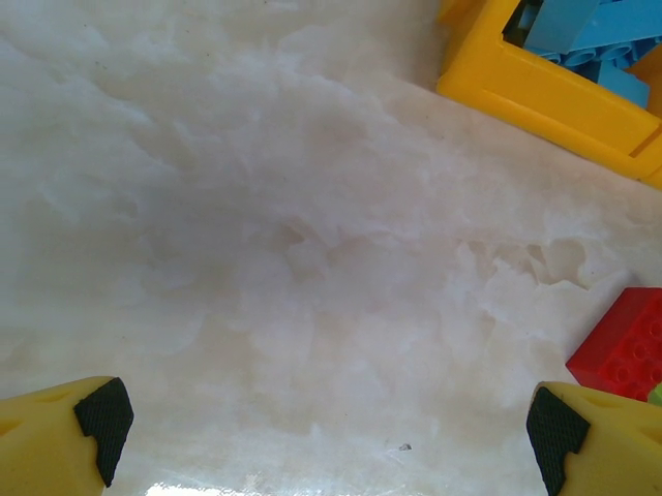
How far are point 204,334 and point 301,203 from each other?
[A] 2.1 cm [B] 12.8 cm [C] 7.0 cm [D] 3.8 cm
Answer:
[C]
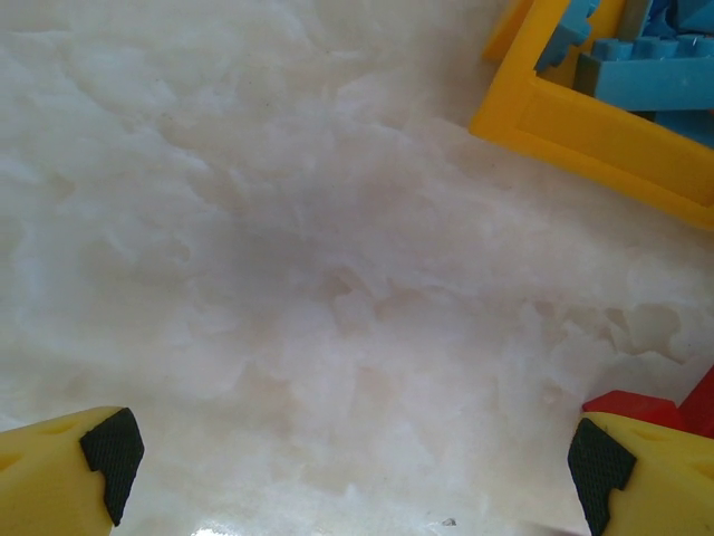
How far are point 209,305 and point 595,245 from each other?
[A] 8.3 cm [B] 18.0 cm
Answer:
[B]
